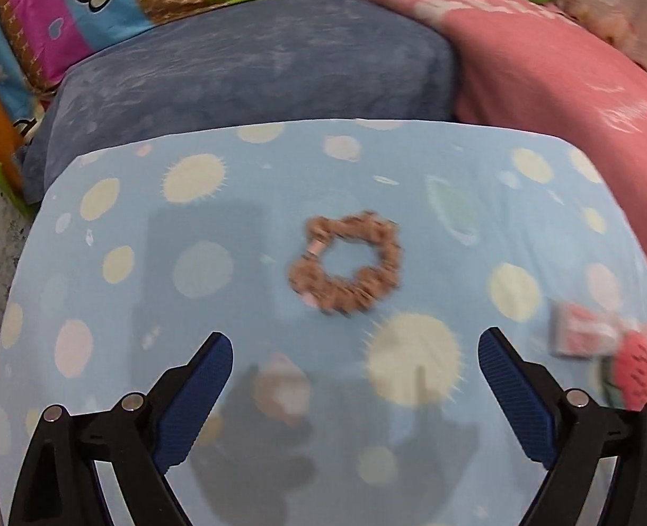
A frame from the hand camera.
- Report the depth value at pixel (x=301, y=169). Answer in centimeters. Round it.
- It's 27 cm away.
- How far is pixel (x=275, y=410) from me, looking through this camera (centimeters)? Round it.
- I'd say 18 cm.
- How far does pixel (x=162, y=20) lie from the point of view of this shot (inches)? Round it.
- The camera is 20 in from pixel (x=162, y=20).
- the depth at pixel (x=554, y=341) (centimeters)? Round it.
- About 19 cm.
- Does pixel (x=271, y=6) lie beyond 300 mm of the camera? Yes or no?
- yes
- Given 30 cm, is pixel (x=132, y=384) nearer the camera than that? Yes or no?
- yes
